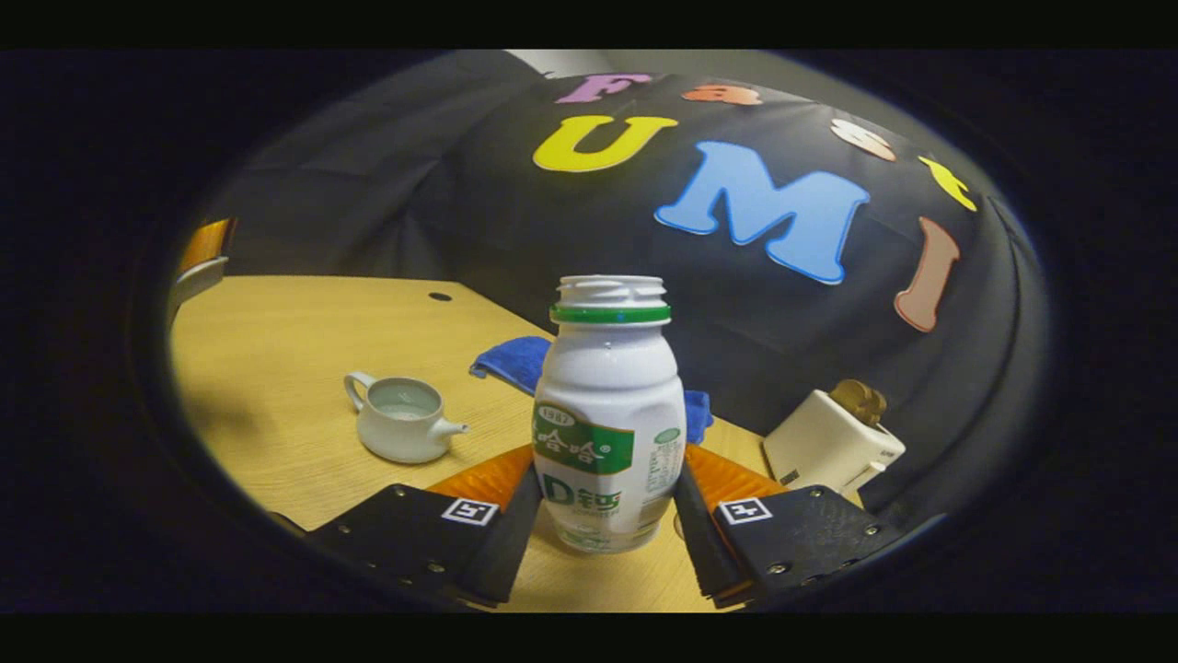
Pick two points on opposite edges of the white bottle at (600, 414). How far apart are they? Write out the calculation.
True span ~ 5.5 cm
Edges: (533, 414), (686, 414)
Span in pixels = 686 - 533 = 153 px
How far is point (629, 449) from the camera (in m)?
0.087
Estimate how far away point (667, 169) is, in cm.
40.0
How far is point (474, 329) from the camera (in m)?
0.492
